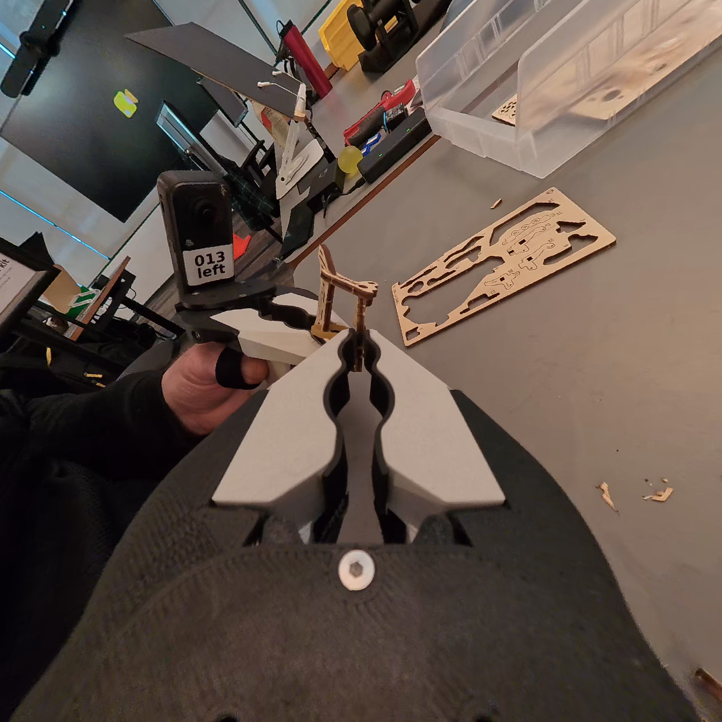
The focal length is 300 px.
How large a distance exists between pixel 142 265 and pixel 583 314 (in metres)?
5.583

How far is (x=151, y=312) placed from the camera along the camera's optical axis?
2927 mm

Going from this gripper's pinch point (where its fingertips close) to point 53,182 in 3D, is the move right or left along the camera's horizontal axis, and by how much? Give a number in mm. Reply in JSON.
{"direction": "left", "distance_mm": 3818}

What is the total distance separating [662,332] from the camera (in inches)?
6.63

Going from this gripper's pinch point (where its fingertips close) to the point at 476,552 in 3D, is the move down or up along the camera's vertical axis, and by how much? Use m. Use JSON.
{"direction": "down", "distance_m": 0.048}

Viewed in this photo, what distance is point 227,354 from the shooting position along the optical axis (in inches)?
8.23

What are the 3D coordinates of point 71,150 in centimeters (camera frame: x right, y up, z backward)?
(-256.9, 186.2, -268.5)

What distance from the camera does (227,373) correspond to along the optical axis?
0.211 m

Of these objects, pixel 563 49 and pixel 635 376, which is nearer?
pixel 635 376

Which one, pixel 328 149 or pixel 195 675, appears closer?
pixel 195 675

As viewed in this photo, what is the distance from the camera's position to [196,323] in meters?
0.191

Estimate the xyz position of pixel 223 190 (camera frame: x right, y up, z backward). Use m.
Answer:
(-0.098, 0.121, -0.215)

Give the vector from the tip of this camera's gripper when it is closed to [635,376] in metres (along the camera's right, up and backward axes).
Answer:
(0.149, -0.024, -0.013)

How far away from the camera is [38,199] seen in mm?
3836

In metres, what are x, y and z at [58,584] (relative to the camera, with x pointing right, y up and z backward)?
(-0.166, -0.123, -0.166)

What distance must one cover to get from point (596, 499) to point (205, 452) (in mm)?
179

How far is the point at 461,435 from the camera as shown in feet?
0.261

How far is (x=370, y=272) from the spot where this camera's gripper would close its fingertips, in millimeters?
242

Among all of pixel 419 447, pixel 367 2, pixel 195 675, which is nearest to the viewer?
pixel 195 675

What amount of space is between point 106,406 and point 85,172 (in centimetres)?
384.7

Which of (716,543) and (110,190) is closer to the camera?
(716,543)

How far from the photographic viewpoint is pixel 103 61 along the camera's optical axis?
2.375 metres

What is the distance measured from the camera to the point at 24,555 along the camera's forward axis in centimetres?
17.0

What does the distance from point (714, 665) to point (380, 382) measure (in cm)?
15.9

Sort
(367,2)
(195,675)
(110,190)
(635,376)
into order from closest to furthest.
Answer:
1. (195,675)
2. (635,376)
3. (367,2)
4. (110,190)

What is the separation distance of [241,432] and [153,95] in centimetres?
376.5

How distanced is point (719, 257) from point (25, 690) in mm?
406
